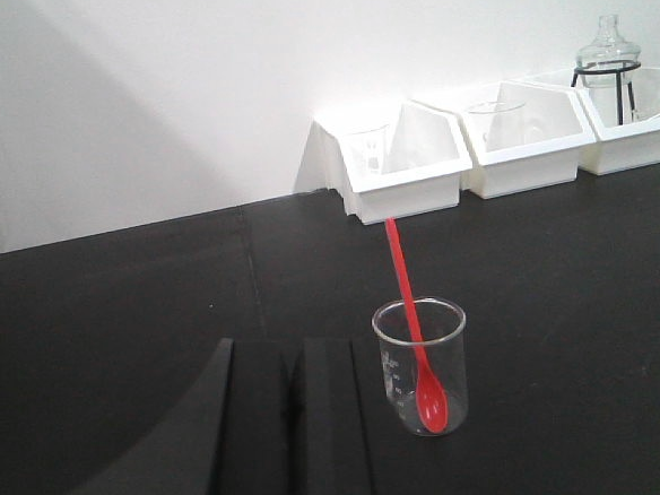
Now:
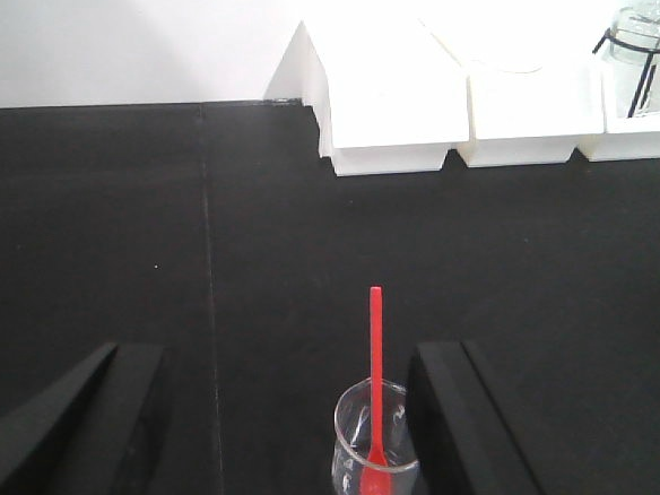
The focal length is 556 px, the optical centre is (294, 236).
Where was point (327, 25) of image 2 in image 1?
[334, 120]
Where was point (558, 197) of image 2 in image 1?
[574, 202]
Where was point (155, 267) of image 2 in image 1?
[210, 306]
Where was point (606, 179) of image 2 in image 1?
[617, 183]
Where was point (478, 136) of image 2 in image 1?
[481, 162]
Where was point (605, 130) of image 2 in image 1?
[598, 138]
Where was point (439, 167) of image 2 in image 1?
[456, 203]
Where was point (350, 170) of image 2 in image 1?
[375, 217]
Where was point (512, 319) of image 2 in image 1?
[548, 284]
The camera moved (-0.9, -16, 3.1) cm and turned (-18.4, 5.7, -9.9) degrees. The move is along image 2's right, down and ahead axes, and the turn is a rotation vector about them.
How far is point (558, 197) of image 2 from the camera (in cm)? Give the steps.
Match in image 1: (574, 202)
Lens distortion: small
Corrected for the turn = (574, 202) rotated by (18.4, -5.7, 9.9) degrees = (539, 66)
Shift in y = 66 - 197 = -131 px
Pixels from centre = 66 - 236 = -170 px
Depth = (focal length * move down - pixels from centre * move ahead) / shift = (556 * (-16) - (-170) * 3.1) / (-131) = (-8896 - (-527)) / (-131) = -8369 / (-131) = 63.9 cm
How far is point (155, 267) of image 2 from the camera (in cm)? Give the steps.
Match in image 1: (210, 306)
Lens distortion: small
Corrected for the turn = (210, 306) rotated by (18.4, -5.7, 9.9) degrees = (155, 105)
Shift in y = 105 - 267 = -162 px
Pixels from centre = 105 - 236 = -131 px
Depth = (focal length * move down - pixels from centre * move ahead) / shift = (556 * (-16) - (-131) * 3.1) / (-162) = (-8896 - (-406.1)) / (-162) = -8489.9 / (-162) = 52.4 cm
